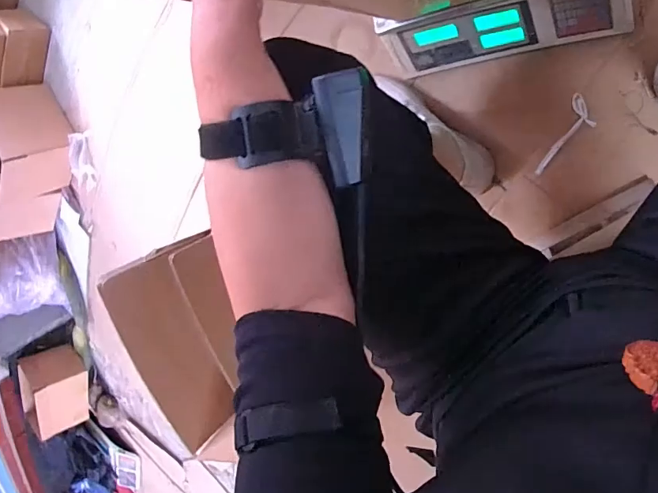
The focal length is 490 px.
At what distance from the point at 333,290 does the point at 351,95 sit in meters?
0.118

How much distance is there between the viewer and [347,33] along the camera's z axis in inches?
28.21

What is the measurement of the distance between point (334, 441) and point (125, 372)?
156.1 centimetres

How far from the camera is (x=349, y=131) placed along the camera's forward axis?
11.34 inches

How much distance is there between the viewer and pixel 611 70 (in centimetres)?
54.0

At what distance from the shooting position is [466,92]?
0.648 metres

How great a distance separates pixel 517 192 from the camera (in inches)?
25.81

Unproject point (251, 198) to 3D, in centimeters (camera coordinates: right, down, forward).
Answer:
(-4.7, -2.7, 28.9)

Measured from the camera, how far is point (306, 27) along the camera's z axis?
2.368 ft

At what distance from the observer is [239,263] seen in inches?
11.80

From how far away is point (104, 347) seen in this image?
5.158ft

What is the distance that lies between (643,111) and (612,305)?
0.402 metres

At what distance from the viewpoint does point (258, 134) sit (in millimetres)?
274

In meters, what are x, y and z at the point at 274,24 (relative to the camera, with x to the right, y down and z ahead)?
(-0.109, -0.344, 0.731)

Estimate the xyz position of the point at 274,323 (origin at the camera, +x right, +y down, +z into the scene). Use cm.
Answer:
(-3.5, 4.6, 29.4)
